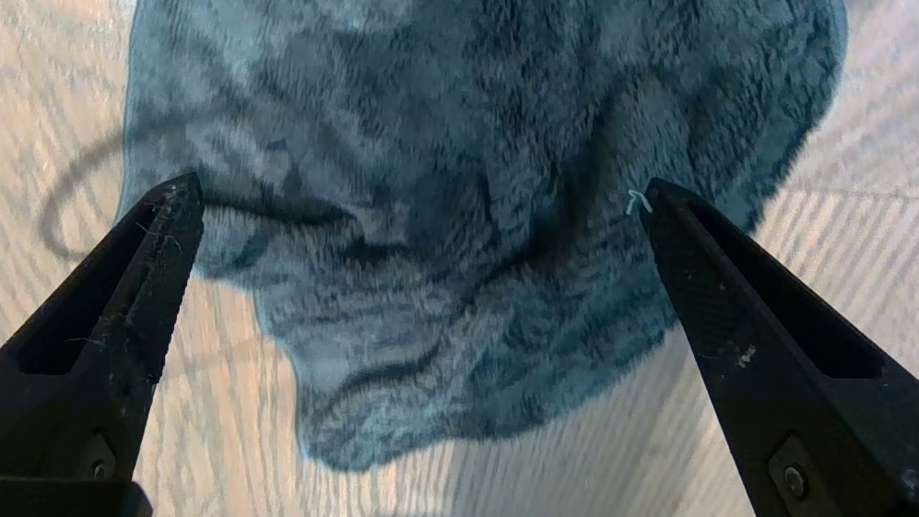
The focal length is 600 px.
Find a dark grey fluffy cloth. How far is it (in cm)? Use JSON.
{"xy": [436, 59], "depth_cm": 17.6}
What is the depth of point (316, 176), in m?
0.198
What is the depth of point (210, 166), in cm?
20.0
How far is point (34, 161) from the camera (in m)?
0.212
